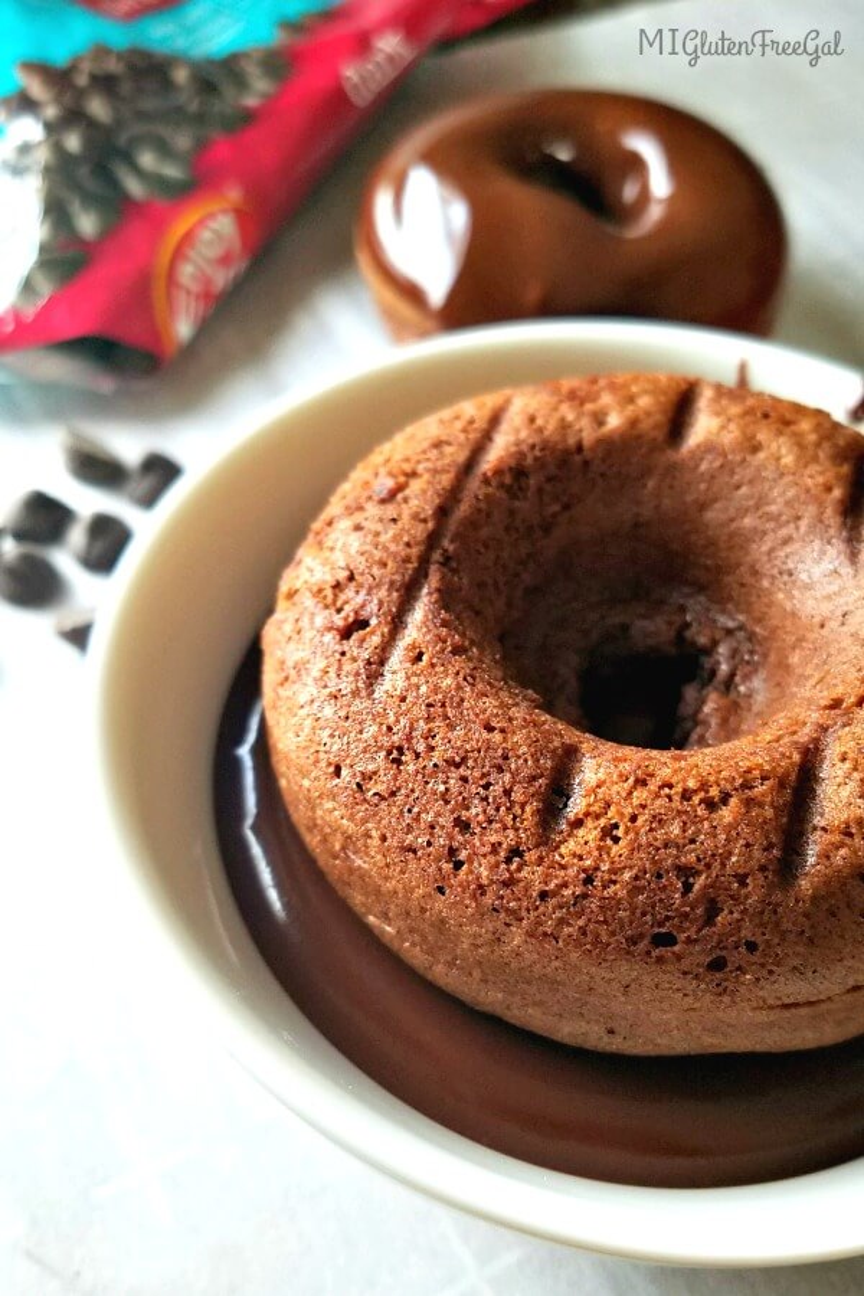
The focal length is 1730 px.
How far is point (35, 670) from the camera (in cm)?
30.9
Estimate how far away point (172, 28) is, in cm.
36.4
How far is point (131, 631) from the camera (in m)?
0.27
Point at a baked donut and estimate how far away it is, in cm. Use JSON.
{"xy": [569, 218], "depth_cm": 31.9}
